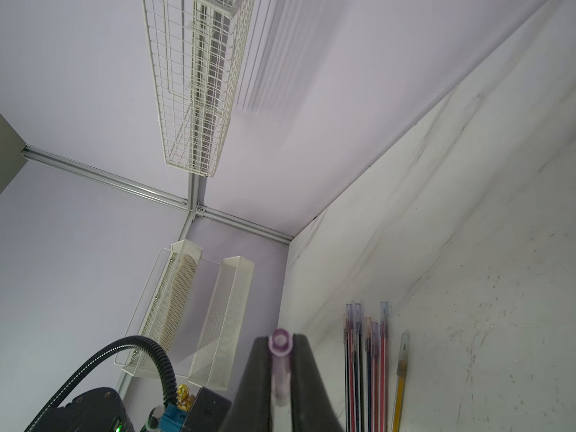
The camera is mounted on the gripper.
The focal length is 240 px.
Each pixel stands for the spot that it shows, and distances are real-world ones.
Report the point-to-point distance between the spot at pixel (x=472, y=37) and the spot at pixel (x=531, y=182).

23.0 cm

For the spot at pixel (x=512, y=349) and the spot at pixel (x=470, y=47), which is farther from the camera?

The spot at pixel (x=470, y=47)

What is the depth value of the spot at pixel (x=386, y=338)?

35.9 cm

